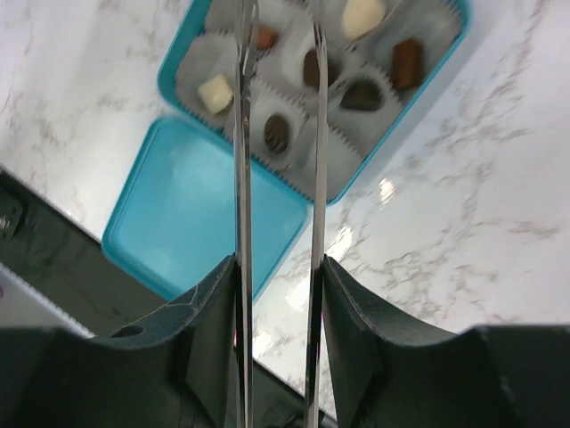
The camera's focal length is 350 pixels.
If the image were wrongly displayed as its mirror image, which way would one look from the lid at x=171, y=227 to find the rounded brown chocolate at x=276, y=129, right or left?
left
In a horizontally flipped print of this photo, which half, right or left, should you tell a friend to check for the lid at x=171, y=227?
right
